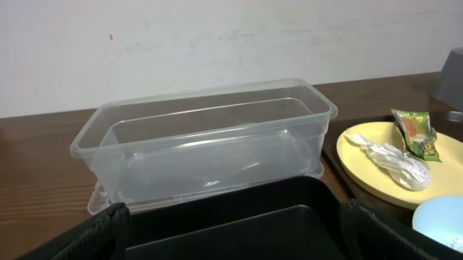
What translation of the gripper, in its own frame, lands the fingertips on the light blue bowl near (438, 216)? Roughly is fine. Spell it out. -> Right: twenty centimetres / down: ten centimetres / forward: ten centimetres.
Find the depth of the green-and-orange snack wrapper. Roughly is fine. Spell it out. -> Thirty-seven centimetres.
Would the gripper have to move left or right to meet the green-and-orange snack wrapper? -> Right.
